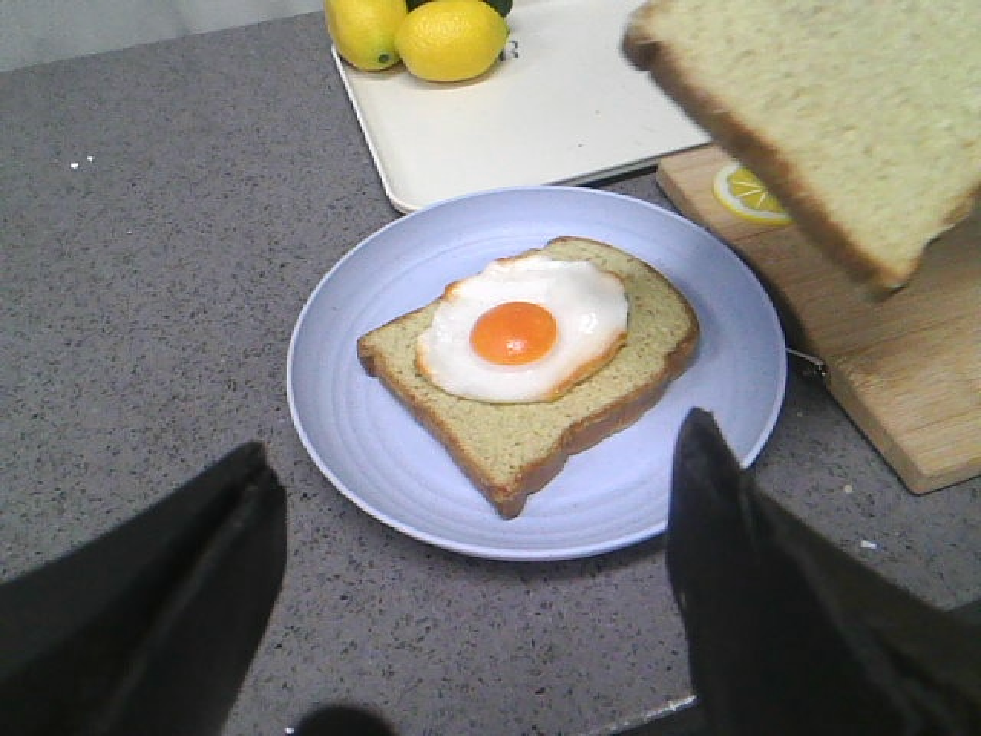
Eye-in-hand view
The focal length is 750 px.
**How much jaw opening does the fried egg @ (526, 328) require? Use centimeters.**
9.1 centimeters.

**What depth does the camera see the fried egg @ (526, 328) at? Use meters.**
0.338 meters.

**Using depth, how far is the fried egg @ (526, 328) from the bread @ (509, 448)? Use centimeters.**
5.7 centimeters.

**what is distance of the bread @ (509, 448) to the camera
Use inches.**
12.2 inches.

